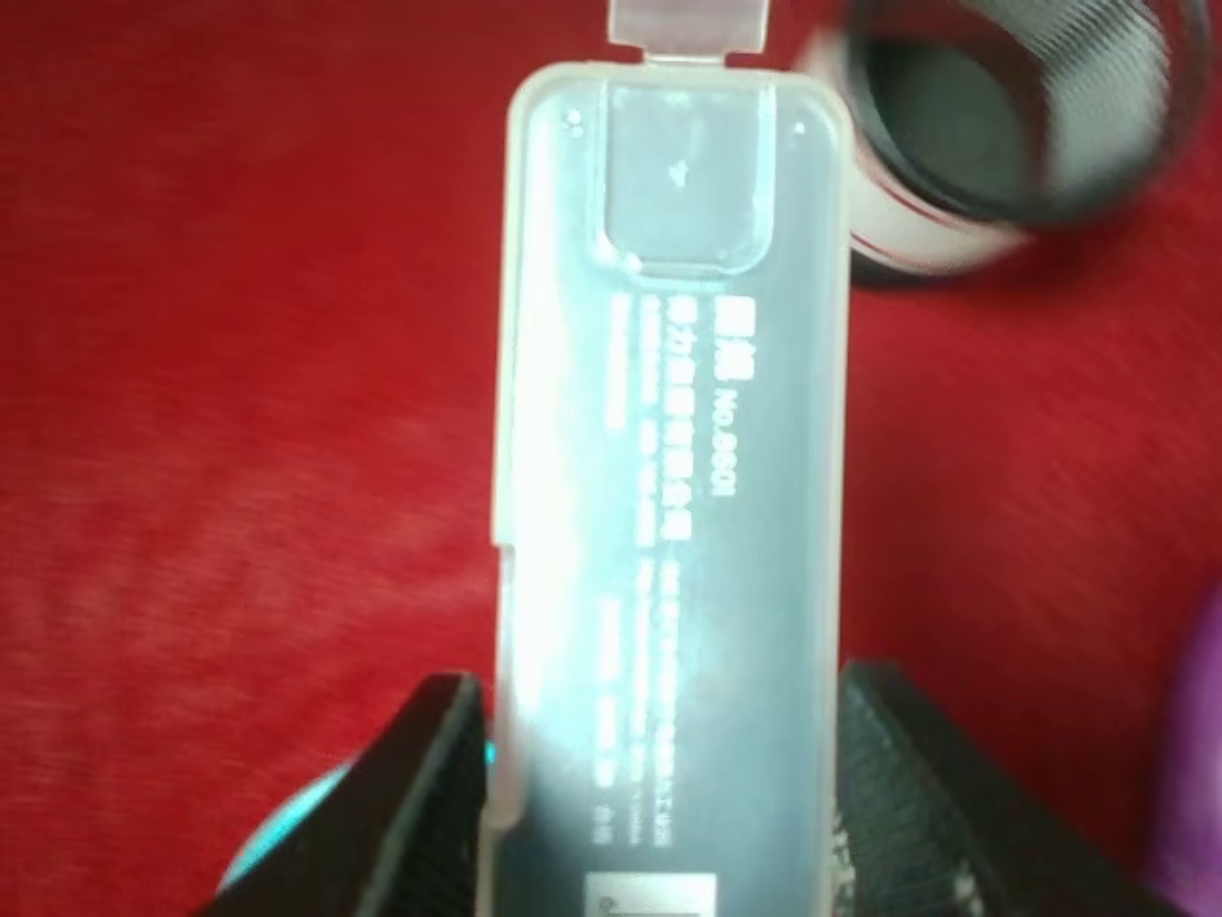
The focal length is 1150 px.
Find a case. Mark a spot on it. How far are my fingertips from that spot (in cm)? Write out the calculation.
Where the fingertips would meet: at (653, 743), depth ~ 12.4 cm
Case: at (669, 478), depth ~ 11.7 cm
Forward = object depth - fingertip depth = 11.7 - 12.4 = -0.7 cm
Right of the fingertips ~ 0.1 cm
Down from the fingertips ~ -2.8 cm
Distance = sqrt(forward**2 + right**2 + down**2) = sqrt((-0.7)**2 + 0.1**2 + (-2.8)**2) = 2.9 cm
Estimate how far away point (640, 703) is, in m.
0.116
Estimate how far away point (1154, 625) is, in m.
0.326
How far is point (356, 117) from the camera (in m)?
0.310
